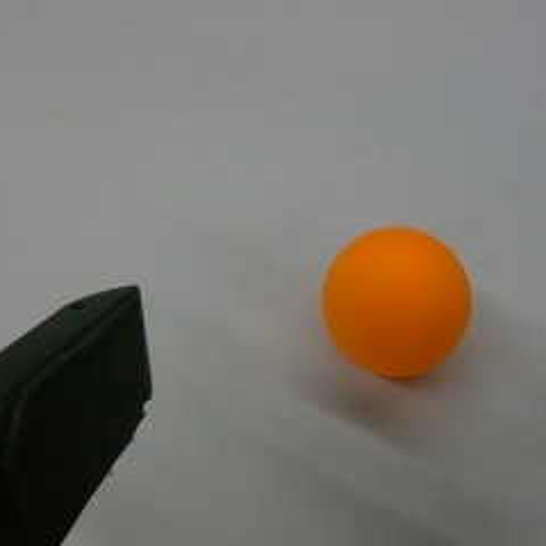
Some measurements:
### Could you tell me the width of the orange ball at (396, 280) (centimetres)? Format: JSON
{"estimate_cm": 3.7}

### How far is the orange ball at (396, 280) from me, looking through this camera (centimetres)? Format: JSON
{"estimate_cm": 11.7}

